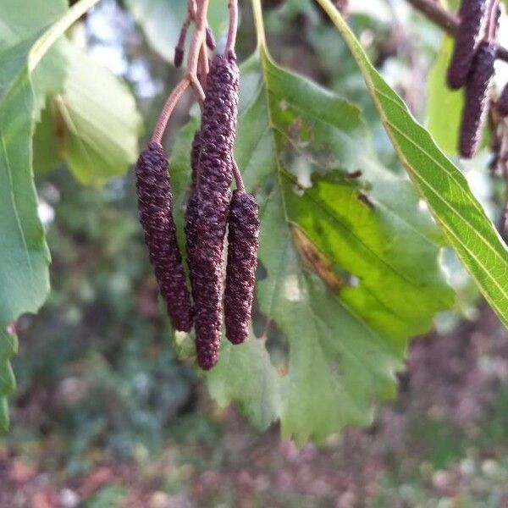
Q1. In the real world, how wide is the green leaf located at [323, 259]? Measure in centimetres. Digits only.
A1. 4.2

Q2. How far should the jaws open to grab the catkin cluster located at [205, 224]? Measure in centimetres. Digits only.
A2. 1.3

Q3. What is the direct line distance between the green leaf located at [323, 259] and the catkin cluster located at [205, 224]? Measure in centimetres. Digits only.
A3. 5.2

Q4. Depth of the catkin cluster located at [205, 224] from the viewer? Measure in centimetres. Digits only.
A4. 13.4

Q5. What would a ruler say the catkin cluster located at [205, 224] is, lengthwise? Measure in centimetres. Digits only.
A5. 3.6

